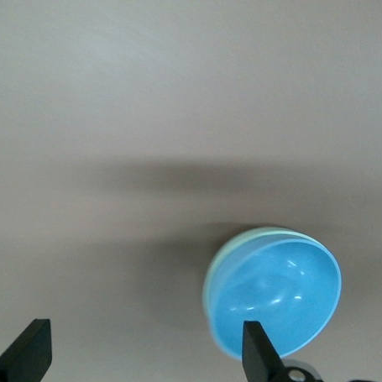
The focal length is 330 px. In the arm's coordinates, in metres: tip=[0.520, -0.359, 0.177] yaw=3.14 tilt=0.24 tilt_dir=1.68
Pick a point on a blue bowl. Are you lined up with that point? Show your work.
Blue bowl: at (280, 293)
Where the gripper would land: (153, 208)
Error right in the image ≈ 0.134 m
Error up in the image ≈ -0.095 m
Image right, in the arm's axes = (cos(yaw), sin(yaw)) = (cos(3.14), sin(3.14)) = (-1.000, 0.002)
Image up, in the arm's axes = (-sin(yaw), cos(yaw)) = (-0.002, -1.000)
Move = error right · image right + error up · image up = 0.134 · (-1.000, 0.002) + (-0.095) · (-0.002, -1.000) = (-0.134, 0.095) m
Target = tip + move = (0.520, -0.359) + (-0.134, 0.095) = (0.386, -0.264) m
Distance to move = √((-0.134)² + 0.095²) = 0.164 m
Lined up (within 0.02 m)? 0.164 ≥ 0.02, so no
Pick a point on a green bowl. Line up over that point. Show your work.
Green bowl: at (220, 262)
Where the gripper would land: (153, 208)
Error right in the image ≈ 0.062 m
Error up in the image ≈ -0.040 m
Image right, in the arm's axes = (cos(yaw), sin(yaw)) = (cos(3.14), sin(3.14)) = (-1.000, 0.002)
Image up, in the arm's axes = (-sin(yaw), cos(yaw)) = (-0.002, -1.000)
Move = error right · image right + error up · image up = 0.062 · (-1.000, 0.002) + (-0.040) · (-0.002, -1.000) = (-0.062, 0.040) m
Target = tip + move = (0.520, -0.359) + (-0.062, 0.040) = (0.458, -0.319) m
Distance to move = √((-0.062)² + 0.040²) = 0.074 m
Lined up before the move (within 0.02 m)? 0.074 ≥ 0.02, so no
